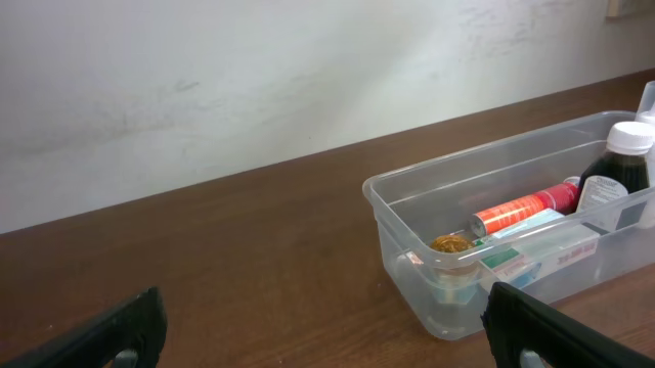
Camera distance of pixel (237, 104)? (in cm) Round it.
58 centimetres

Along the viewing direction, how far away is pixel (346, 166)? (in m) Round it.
0.58 metres

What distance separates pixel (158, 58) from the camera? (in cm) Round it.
52 centimetres

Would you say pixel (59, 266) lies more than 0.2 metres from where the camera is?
yes

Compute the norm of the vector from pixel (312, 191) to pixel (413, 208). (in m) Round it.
0.20 metres

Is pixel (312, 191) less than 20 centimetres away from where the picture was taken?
no

